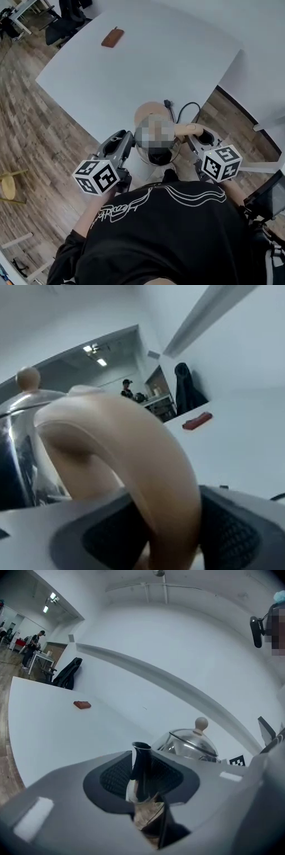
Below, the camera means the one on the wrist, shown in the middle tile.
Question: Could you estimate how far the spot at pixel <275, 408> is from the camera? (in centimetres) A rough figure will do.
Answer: 52 centimetres from the camera.

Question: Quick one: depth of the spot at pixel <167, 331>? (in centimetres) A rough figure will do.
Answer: Looks like 192 centimetres.

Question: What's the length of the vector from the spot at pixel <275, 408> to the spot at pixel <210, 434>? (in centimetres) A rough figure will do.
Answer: Just about 28 centimetres.

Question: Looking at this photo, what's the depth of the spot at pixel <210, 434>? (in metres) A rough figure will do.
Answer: Roughly 0.62 metres.

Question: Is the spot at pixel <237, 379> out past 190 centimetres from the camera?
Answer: No.

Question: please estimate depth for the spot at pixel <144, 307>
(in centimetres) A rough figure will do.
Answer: It's about 238 centimetres away.

